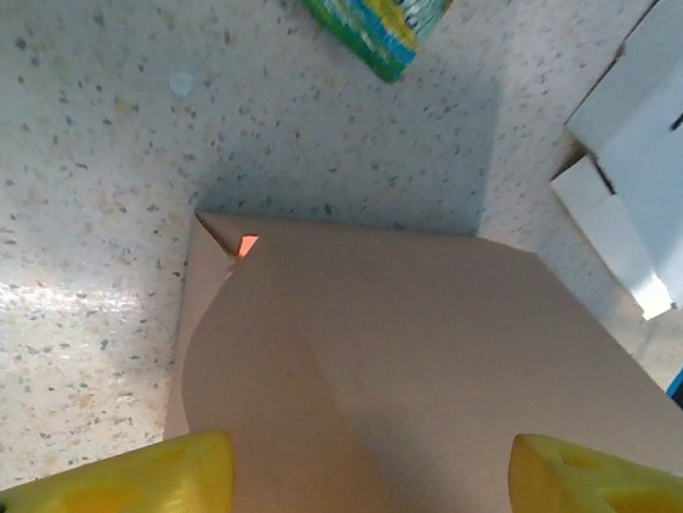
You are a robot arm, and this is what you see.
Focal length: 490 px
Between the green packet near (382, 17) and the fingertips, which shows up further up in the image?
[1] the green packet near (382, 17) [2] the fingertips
[1] the green packet near (382, 17)
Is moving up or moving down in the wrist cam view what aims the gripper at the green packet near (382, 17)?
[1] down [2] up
[2] up
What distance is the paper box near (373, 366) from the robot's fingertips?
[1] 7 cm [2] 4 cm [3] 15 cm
[2] 4 cm
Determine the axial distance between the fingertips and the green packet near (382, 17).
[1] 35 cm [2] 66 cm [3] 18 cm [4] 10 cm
[4] 10 cm
